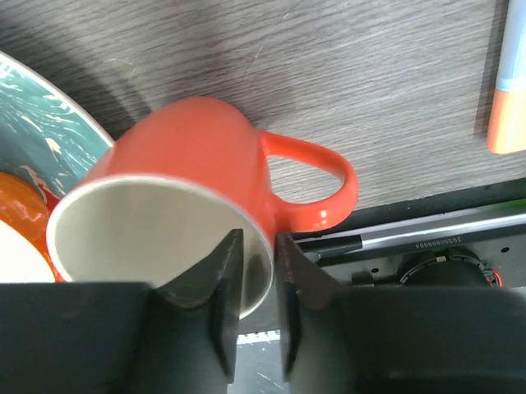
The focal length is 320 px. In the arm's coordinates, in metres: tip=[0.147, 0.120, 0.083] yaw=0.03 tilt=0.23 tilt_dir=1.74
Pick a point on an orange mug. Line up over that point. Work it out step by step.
Orange mug: at (180, 165)
Going straight down, the gripper lands at: (258, 235)
Error right in the image ≈ -0.025 m
Error up in the image ≈ 0.049 m
Image right, in the arm's axes = (cos(yaw), sin(yaw)) = (cos(0.03), sin(0.03)) = (1.000, 0.030)
Image up, in the arm's axes = (-sin(yaw), cos(yaw)) = (-0.030, 1.000)
Move = error right × image right + error up × image up = -0.025 × (1.000, 0.030) + 0.049 × (-0.030, 1.000) = (-0.026, 0.048) m
New position = tip + move = (0.147, 0.120) + (-0.026, 0.048) = (0.121, 0.168) m
Distance to move = √((-0.026)² + 0.048²) = 0.055 m
Lined up before moving (within 0.02 m)? 0.055 ≥ 0.02, so no
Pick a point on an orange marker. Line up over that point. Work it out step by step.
Orange marker: at (505, 122)
Going straight down, the gripper lands at: (258, 235)
Error right in the image ≈ 0.134 m
Error up in the image ≈ 0.031 m
Image right, in the arm's axes = (cos(yaw), sin(yaw)) = (cos(0.03), sin(0.03)) = (1.000, 0.030)
Image up, in the arm's axes = (-sin(yaw), cos(yaw)) = (-0.030, 1.000)
Move = error right × image right + error up × image up = 0.134 × (1.000, 0.030) + 0.031 × (-0.030, 1.000) = (0.133, 0.035) m
New position = tip + move = (0.147, 0.120) + (0.133, 0.035) = (0.280, 0.155) m
Distance to move = √(0.133² + 0.035²) = 0.138 m
Lined up before moving (within 0.02 m)? 0.138 ≥ 0.02, so no
